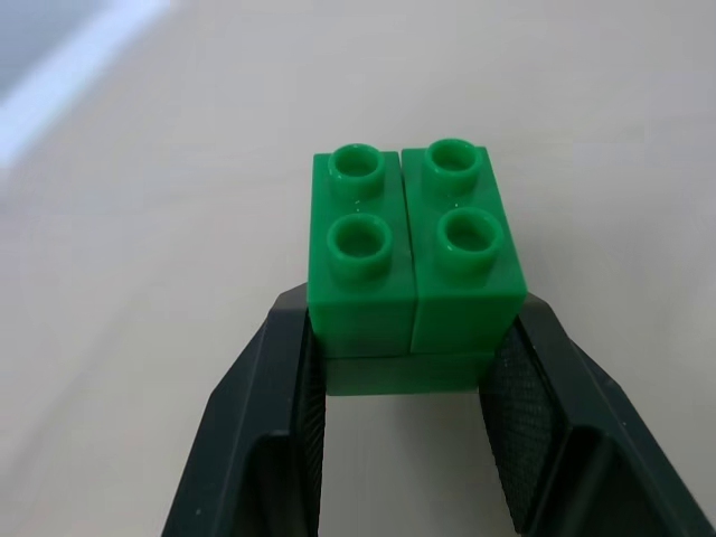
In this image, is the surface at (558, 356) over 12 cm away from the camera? no
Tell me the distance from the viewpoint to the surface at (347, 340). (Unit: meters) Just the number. 0.074
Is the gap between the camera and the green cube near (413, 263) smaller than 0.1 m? yes
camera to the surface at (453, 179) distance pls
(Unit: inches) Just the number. 2.9
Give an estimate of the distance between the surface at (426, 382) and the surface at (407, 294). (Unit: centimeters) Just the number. 2.4
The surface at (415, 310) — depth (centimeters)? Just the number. 6.8
